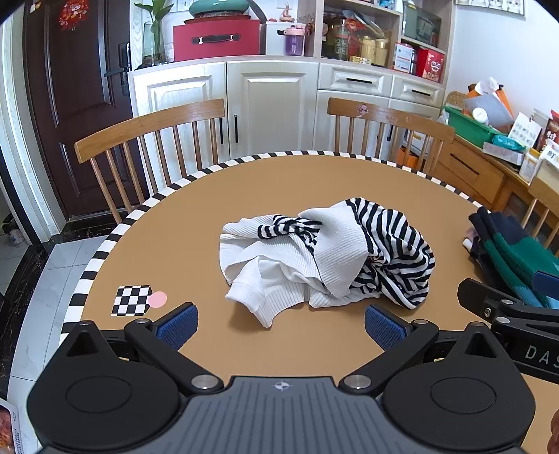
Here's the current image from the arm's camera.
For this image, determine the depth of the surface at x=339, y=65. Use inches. 40.1 inches
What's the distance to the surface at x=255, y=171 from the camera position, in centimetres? 59.8 centimetres
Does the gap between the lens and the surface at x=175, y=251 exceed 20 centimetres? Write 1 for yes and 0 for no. 1
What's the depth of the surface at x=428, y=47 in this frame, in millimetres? 1081 millimetres
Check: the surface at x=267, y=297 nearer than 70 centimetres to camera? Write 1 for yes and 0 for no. 1
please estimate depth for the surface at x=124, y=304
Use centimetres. 31.0 centimetres
